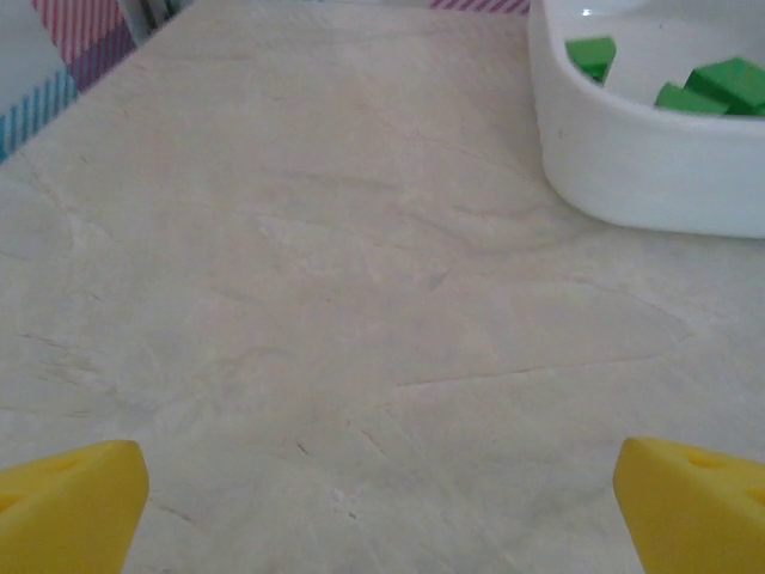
[request] How much further along its pointing direction must the tool tip go to reach the level of the white tub at (x=646, y=168)? (in cm) Roughly is fine.
[reply] 12 centimeters
[request] Based on this wrist cam shot, is the white tub at (x=646, y=168) left of where the TCP is now? (Y/N)
[reply] N
[request] vertical offset, wrist-cam image, gripper line to the white tub at (x=646, y=168)
(in cm) Roughly is fine.
[reply] Up: 4 centimeters
